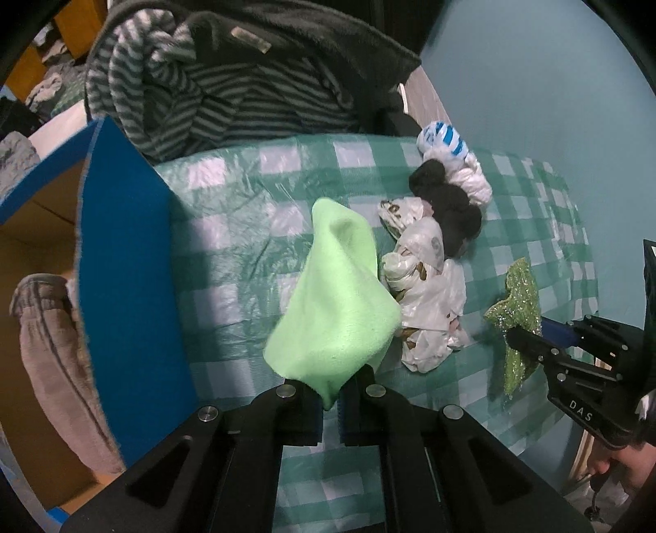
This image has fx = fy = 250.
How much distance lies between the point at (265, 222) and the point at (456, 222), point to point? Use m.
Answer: Around 0.15 m.
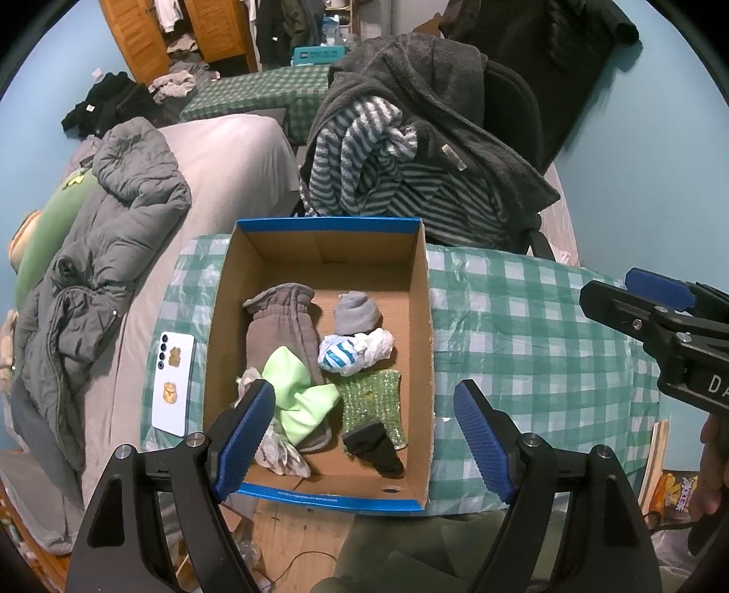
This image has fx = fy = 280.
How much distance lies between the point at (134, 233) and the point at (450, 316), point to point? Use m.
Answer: Around 0.86 m.
